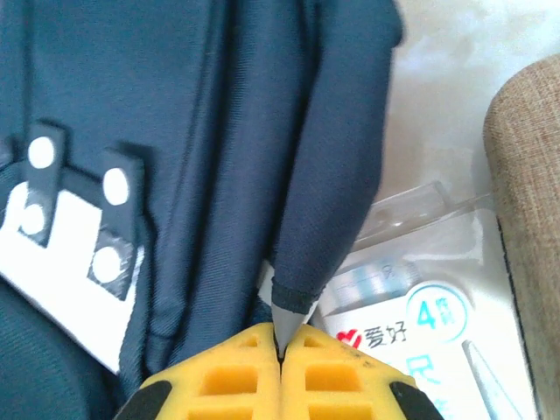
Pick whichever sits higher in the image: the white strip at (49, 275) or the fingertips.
the white strip at (49, 275)

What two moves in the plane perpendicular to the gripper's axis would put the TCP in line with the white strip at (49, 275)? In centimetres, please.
left: 11.2 cm; down: 2.6 cm

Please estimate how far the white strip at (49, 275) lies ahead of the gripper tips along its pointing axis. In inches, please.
2.7 in

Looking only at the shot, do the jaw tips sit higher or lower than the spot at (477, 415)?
higher

